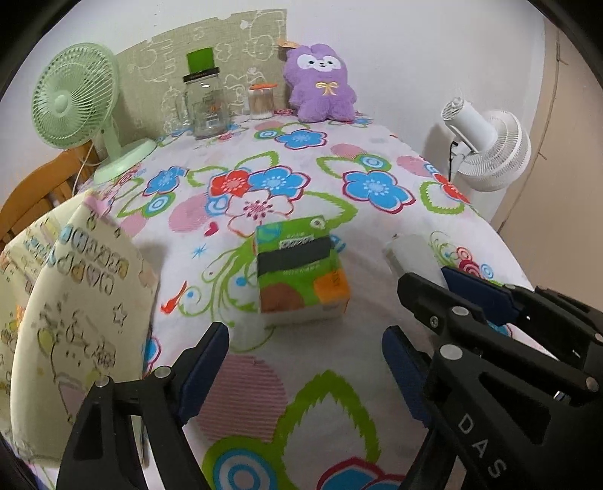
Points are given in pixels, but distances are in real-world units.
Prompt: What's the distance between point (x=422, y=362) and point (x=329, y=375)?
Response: The segment joining point (x=422, y=362) and point (x=329, y=375) has a length of 6.4 cm.

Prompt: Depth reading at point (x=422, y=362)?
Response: Looking through the camera, point (x=422, y=362) is about 7.3 cm away.

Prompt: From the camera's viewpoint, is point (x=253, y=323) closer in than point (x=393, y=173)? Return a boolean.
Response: true

